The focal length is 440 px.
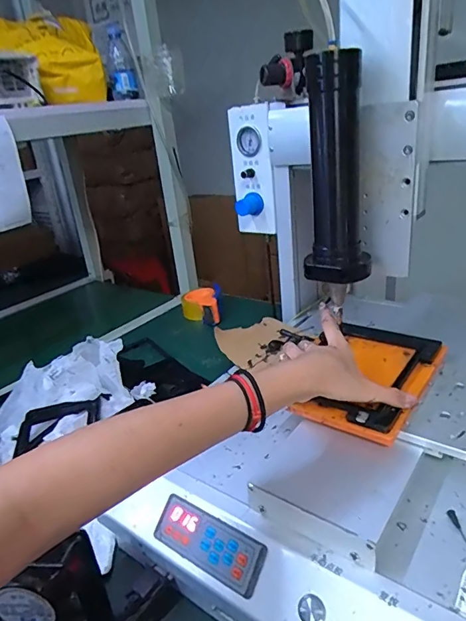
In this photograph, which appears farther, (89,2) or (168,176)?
(89,2)

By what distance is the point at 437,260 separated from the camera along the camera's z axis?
71.56 inches

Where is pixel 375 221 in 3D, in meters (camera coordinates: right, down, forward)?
(0.174, -0.108, 0.543)

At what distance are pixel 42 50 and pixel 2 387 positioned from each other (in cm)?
71.2

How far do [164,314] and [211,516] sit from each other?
83.8cm

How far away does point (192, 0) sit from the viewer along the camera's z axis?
1118 mm

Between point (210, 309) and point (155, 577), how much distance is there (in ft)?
2.228

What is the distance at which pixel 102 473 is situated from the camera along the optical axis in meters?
0.295

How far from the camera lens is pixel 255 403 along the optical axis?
1.146ft

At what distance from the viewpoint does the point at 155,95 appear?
3.584ft

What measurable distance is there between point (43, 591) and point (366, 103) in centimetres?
59.2

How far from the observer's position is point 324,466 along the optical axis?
41.7cm

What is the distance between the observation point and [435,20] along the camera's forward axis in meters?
0.471

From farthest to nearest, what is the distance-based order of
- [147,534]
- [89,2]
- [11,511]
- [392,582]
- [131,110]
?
[89,2]
[131,110]
[147,534]
[392,582]
[11,511]

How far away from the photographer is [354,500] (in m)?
0.378

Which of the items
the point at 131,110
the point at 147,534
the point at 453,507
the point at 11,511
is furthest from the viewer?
the point at 131,110

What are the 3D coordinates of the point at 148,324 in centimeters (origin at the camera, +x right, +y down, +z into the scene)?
(-22.9, 3.7, 120.2)

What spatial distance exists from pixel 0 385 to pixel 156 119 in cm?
71.0

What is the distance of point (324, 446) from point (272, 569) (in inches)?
4.73

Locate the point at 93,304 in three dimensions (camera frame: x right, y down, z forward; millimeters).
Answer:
(-502, -23, 1604)

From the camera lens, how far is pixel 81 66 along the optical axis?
1001mm

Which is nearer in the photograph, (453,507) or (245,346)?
(453,507)

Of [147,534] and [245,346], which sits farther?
[245,346]
